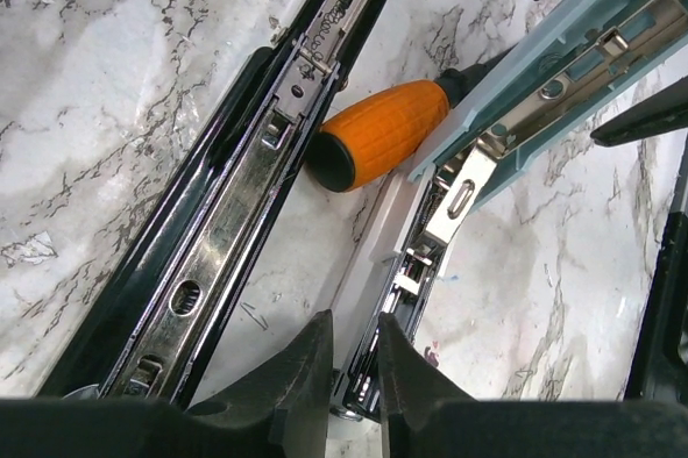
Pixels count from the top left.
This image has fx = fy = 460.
Q1. Determine how far the end effector tips are from the orange-handled screwdriver at 369,137. Report lengths in centimeters. Round it. Reply in plain English.
A1. 6 cm away.

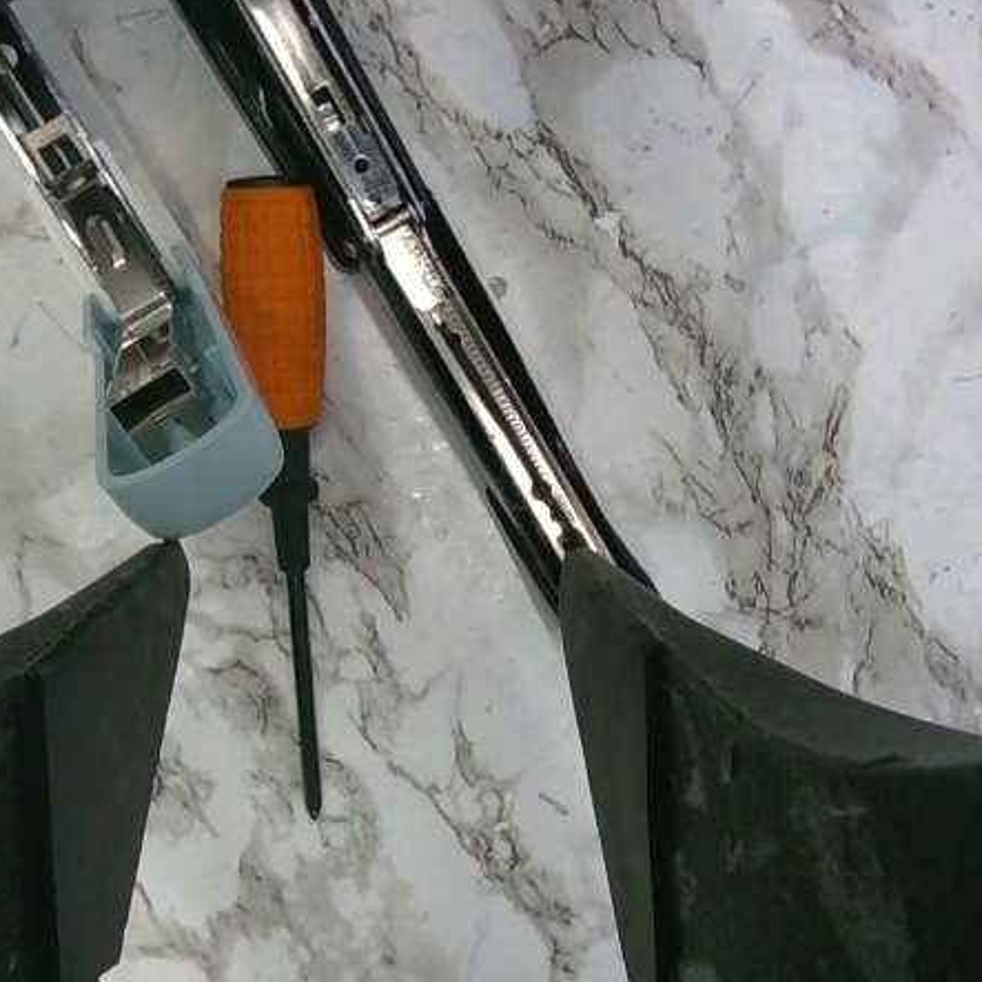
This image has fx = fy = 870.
Q2. Determine how far the end effector tips are from the orange-handled screwdriver at 271,244. Report lengths in centimeters. Round it. Reply in plain English.
A2. 10 cm away.

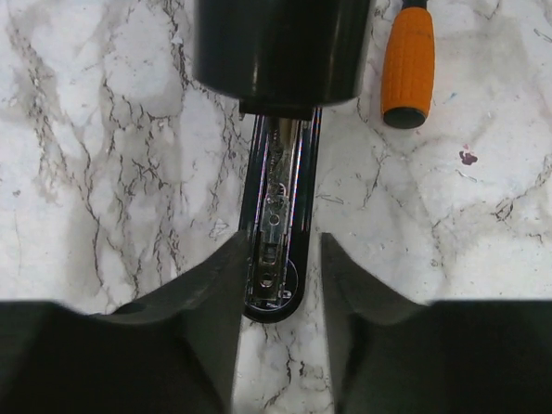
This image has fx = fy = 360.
Q3. Determine how far the end effector tips are from the orange-handled screwdriver at 409,63. Report lengths in centimeters. Round it. Reply in plain English.
A3. 11 cm away.

